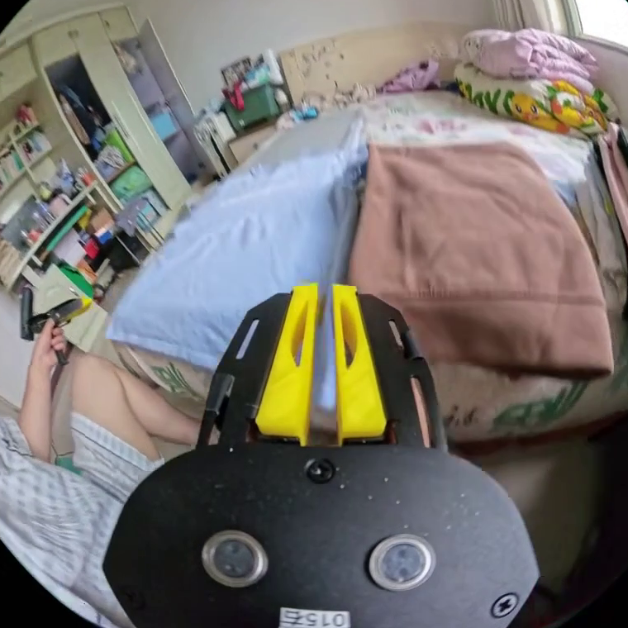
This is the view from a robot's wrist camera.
[request] Pixel <528, 284> is how far from the camera in m? Format: JSON
[reply] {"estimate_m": 0.233}
[request] Pixel <473, 135> is how far from the camera in m? Format: JSON
[reply] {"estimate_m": 0.761}
[request] Pixel <270, 126> is how far from the camera in m? Format: JSON
[reply] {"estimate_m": 2.310}
[request] Pixel <306, 214> is how far from the camera in m? Format: JSON
[reply] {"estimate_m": 0.668}
[request] Pixel <440, 315> is how far from the camera in m? Format: JSON
[reply] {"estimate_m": 0.291}
[request] Pixel <392, 138> is how far from the camera in m? Format: JSON
[reply] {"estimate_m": 0.924}
